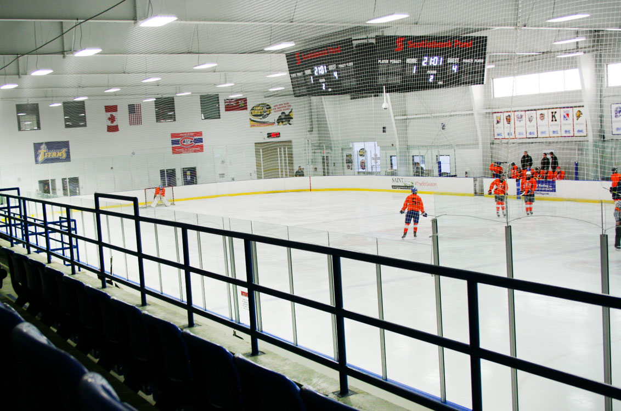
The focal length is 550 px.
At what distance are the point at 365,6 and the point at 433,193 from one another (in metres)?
12.1

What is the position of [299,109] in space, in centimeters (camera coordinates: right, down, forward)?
(-67, -602, 3459)

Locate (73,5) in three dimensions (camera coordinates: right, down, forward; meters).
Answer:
(-5.42, -4.58, 12.63)

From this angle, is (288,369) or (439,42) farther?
(439,42)

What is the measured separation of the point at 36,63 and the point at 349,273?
16830 mm

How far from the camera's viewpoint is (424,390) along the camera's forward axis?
6.52m

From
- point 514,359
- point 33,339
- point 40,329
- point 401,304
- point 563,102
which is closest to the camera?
point 33,339

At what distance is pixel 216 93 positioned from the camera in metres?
33.6

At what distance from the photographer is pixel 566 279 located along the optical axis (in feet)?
34.8

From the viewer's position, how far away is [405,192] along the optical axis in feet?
88.5

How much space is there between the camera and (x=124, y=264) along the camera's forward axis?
13.6 meters

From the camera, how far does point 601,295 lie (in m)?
1.88

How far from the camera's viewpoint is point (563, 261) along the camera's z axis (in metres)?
12.0

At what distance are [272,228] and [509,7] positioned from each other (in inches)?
500

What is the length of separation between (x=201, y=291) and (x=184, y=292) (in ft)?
1.58

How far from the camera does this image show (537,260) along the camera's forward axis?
1218 cm

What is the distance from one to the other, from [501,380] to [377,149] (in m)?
23.1

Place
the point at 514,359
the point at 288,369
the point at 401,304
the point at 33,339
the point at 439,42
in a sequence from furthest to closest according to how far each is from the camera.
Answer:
the point at 439,42 > the point at 401,304 > the point at 288,369 > the point at 514,359 > the point at 33,339

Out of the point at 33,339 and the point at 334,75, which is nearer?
the point at 33,339

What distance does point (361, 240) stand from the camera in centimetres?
654

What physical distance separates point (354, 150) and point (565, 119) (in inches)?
441

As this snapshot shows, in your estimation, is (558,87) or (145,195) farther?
(145,195)

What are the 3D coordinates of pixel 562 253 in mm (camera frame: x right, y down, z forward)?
(5772, 1114, 12688)
